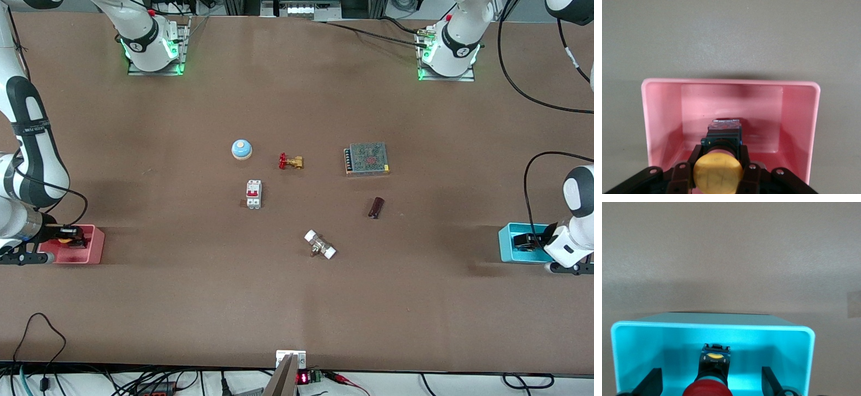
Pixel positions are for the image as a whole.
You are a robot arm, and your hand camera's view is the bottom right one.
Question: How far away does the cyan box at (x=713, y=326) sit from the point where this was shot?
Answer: Around 11.6cm

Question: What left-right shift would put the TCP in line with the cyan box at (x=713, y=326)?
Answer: Right 0.4cm

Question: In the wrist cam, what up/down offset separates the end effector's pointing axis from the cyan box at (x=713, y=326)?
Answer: Up 5.3cm

